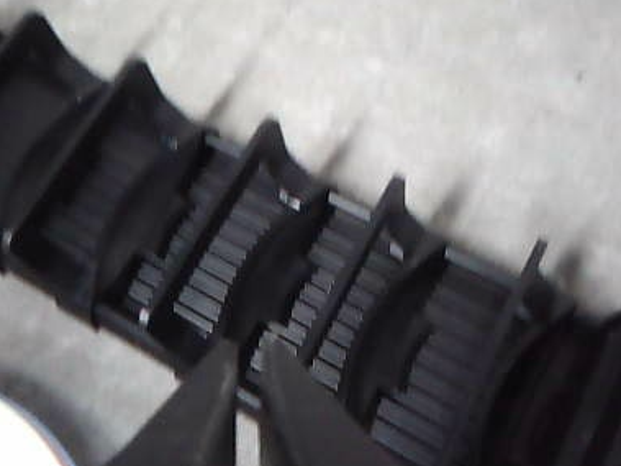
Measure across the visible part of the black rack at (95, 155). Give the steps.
Real span: about 11.2 cm
Edges: (161, 360), (266, 121)
Apparent span = sqrt((266 - 161)^2 + (360 - 121)^2) = 261 px
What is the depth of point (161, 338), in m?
0.308
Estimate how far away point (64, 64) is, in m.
0.404
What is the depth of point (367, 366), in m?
0.323
